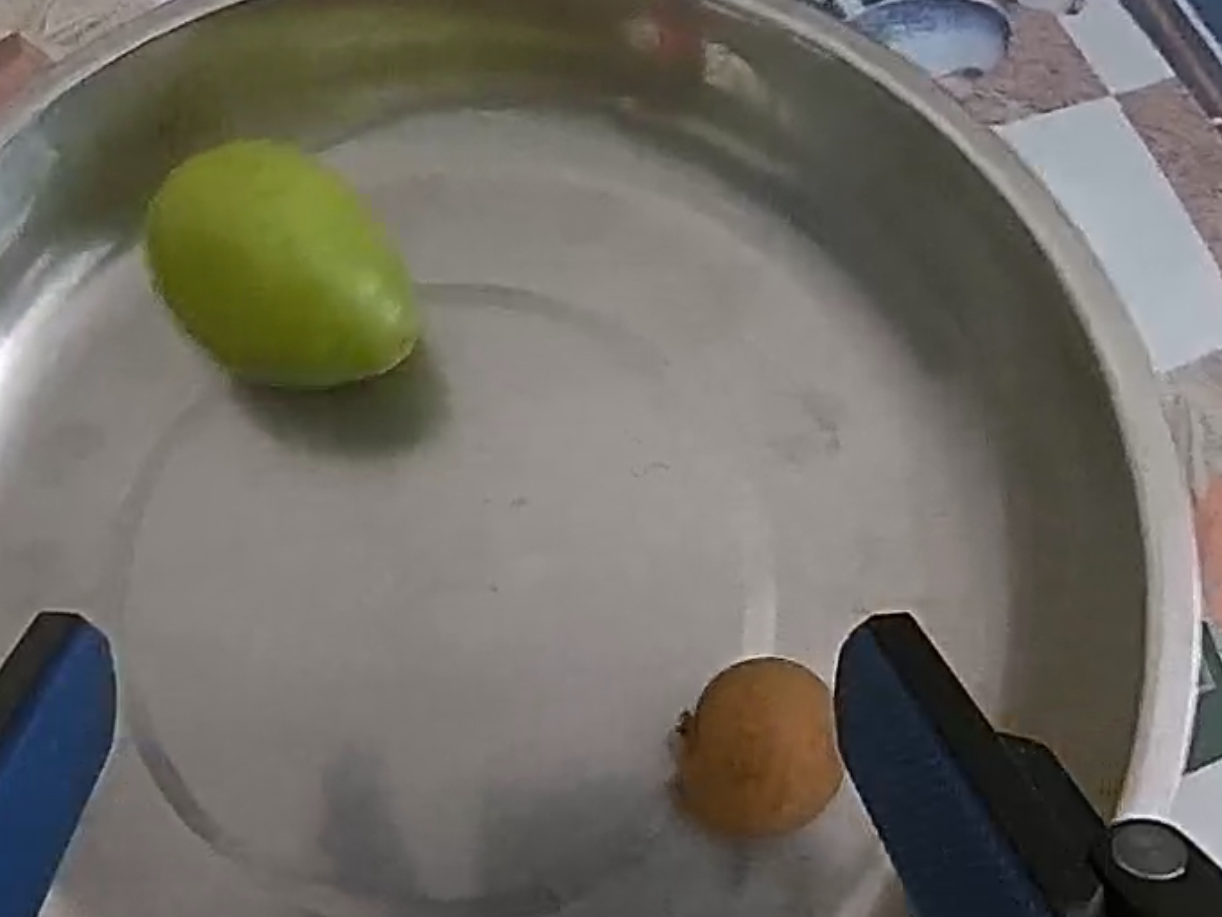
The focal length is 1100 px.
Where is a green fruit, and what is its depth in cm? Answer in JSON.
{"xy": [277, 264], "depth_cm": 17.2}
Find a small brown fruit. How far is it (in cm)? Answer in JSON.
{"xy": [756, 743], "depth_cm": 14.2}
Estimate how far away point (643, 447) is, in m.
0.188
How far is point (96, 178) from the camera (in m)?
0.207
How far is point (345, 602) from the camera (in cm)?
18.3
